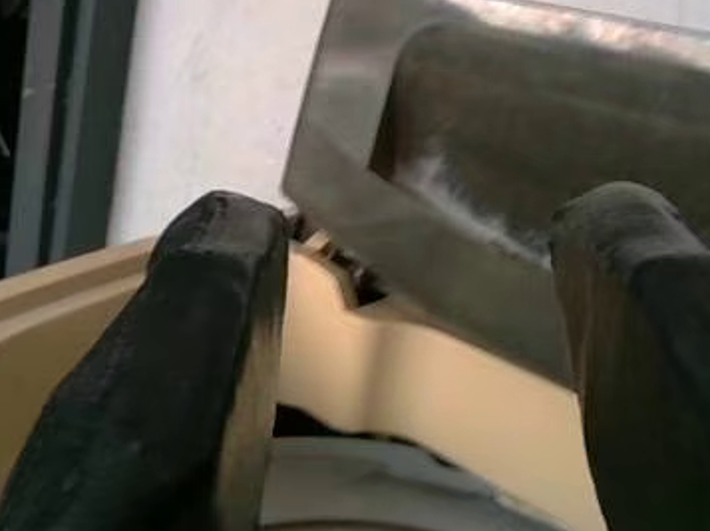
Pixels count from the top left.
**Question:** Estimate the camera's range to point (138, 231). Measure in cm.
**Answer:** about 81.0 cm

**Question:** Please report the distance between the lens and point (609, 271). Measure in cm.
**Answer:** about 8.3 cm

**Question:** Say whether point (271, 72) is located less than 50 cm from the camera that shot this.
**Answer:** no

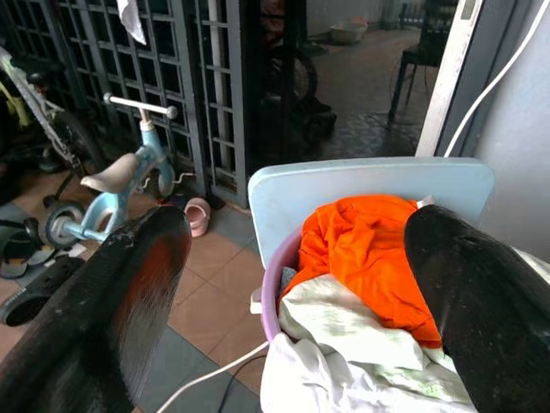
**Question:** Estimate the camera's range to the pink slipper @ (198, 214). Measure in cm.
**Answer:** about 130.8 cm

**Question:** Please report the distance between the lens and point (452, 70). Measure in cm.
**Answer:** about 83.9 cm

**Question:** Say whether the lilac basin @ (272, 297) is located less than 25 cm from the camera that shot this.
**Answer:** no

